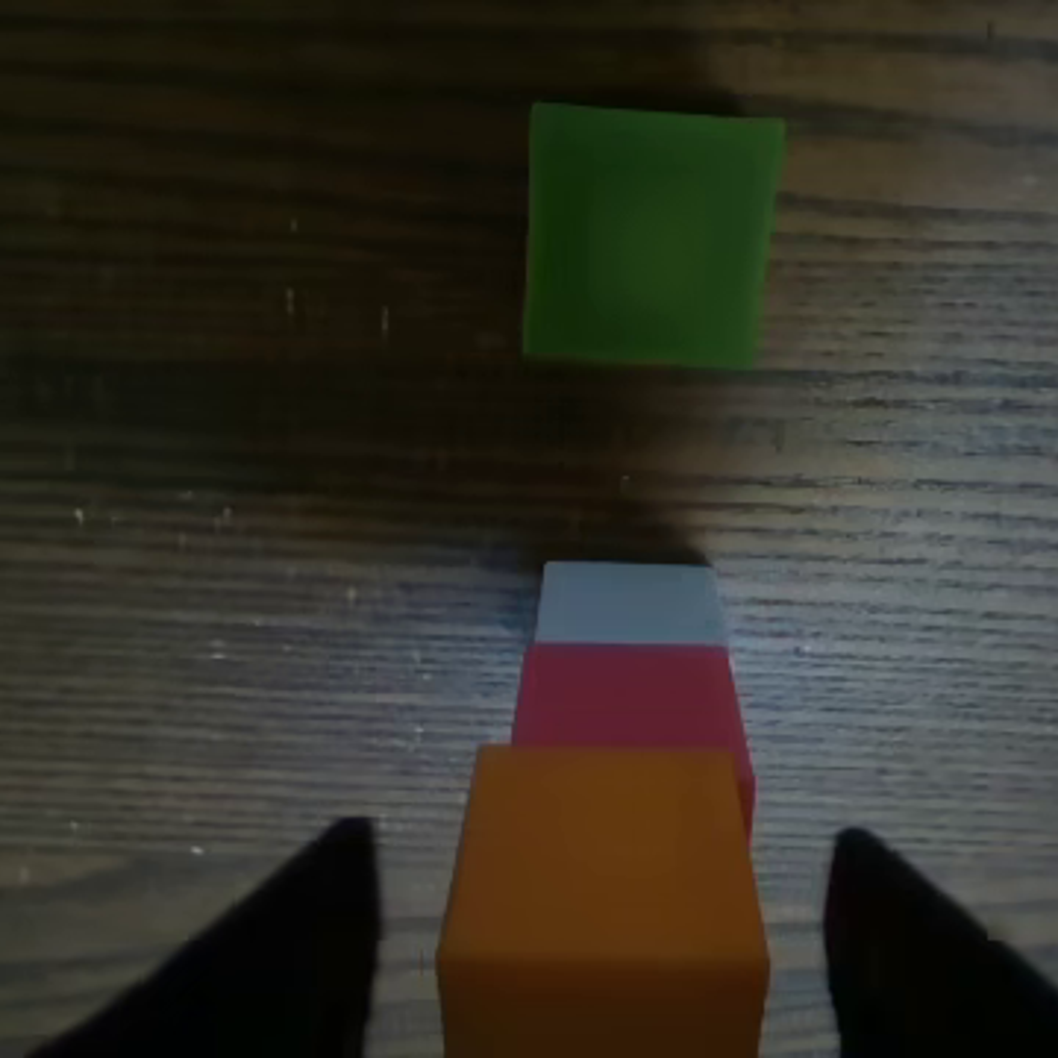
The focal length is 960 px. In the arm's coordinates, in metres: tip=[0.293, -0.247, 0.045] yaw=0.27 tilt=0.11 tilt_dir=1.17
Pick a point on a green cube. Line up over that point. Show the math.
Green cube: at (653, 180)
Where the gripper would land: (592, 627)
Gap right in the picture ≈ 0.008 m
Gap up in the picture ≈ 0.066 m
Picture right, in the arm's axes = (cos(yaw), sin(yaw)) = (cos(0.27), sin(0.27)) = (0.964, 0.267)
Picture up, in the arm's axes = (-sin(yaw), cos(yaw)) = (-0.267, 0.964)
Move = gap right × picture right + gap up × picture up = 0.008 × (0.964, 0.267) + 0.066 × (-0.267, 0.964) = (-0.010, 0.066) m
Goal = tip + move = (0.293, -0.247) + (-0.010, 0.066) = (0.283, -0.181) m
Length of the move = √((-0.010)² + 0.066²) = 0.067 m
Already lined up (within 0.02 m)? 0.067 ≥ 0.02, so no
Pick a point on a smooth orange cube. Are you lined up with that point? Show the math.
Smooth orange cube: at (601, 959)
Where the gripper would land: (592, 627)
Gap right in the picture ≈ 0.001 m
Gap up in the picture ≈ 0.012 m, after correcting for the viewing angle (in raw pixels, the point is below the landing spot)
Picture right, in the arm's axes = (cos(yaw), sin(yaw)) = (cos(0.27), sin(0.27)) = (0.964, 0.267)
Picture up, in the arm's axes = (-sin(yaw), cos(yaw)) = (-0.267, 0.964)
Move = gap right × picture right + gap up × picture up = 0.001 × (0.964, 0.267) + 0.012 × (-0.267, 0.964) = (-0.002, 0.012) m
Goal = tip + move = (0.293, -0.247) + (-0.002, 0.012) = (0.291, -0.235) m
Length of the move = √((-0.002)² + 0.012²) = 0.012 m
Lined up (within 0.02 m)? 0.012 < 0.02, so yes
